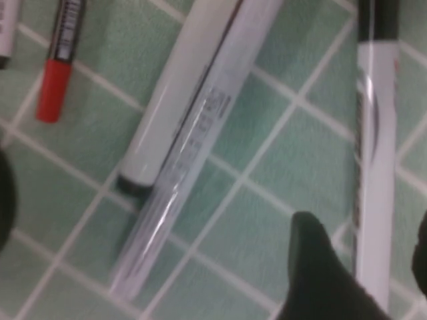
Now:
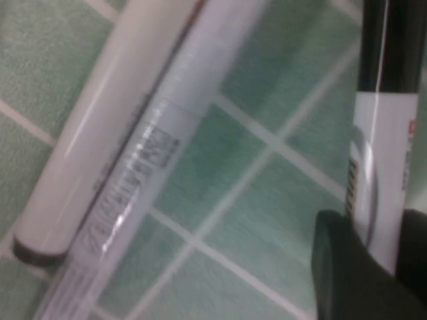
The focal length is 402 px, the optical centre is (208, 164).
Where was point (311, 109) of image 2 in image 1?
[323, 72]
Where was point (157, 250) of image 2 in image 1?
[215, 187]
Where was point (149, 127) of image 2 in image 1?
[210, 88]
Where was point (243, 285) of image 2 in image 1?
[281, 212]
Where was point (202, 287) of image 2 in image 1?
[250, 215]
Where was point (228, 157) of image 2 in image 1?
[264, 112]
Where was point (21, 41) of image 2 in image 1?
[119, 39]
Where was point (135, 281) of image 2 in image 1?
[200, 212]
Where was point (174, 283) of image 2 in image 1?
[228, 212]
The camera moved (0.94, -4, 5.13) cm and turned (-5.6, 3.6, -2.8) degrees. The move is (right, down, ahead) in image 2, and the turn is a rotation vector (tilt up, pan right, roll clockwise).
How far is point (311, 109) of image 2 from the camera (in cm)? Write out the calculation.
In image 1: (323, 72)
Lens distortion: small
Corrected for the turn = (323, 72) rotated by (5.6, -3.6, 2.8) degrees = (304, 37)
Shift in y = 37 - 109 = -72 px
Pixels from centre = 37 - 164 = -127 px
Depth = (focal length * move down - pixels from centre * move ahead) / shift = (402 * (-4) - (-127) * 5.13) / (-72) = (-1608 - (-651.51)) / (-72) = -956.49 / (-72) = 13.3 cm
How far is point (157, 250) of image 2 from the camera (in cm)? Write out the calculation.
In image 1: (215, 187)
Lens distortion: small
Corrected for the turn = (215, 187) rotated by (5.6, -3.6, 2.8) degrees = (190, 147)
Shift in y = 147 - 250 = -103 px
Pixels from centre = 147 - 164 = -17 px
Depth = (focal length * move down - pixels from centre * move ahead) / shift = (402 * (-4) - (-17) * 5.13) / (-103) = (-1608 - (-87.21)) / (-103) = -1520.79 / (-103) = 14.8 cm
